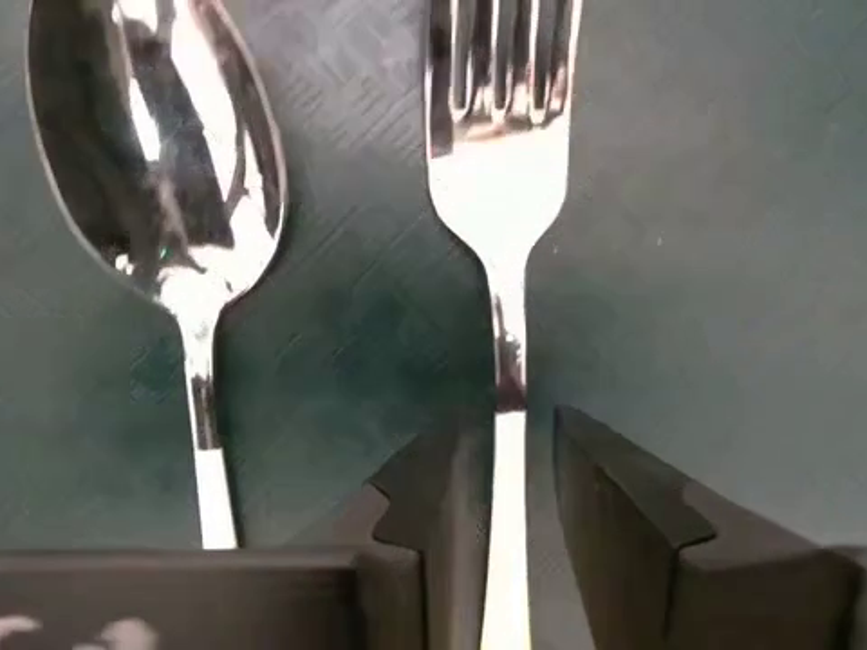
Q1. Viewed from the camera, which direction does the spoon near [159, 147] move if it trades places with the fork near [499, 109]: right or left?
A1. right

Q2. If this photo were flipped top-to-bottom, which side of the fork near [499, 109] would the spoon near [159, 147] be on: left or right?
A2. left

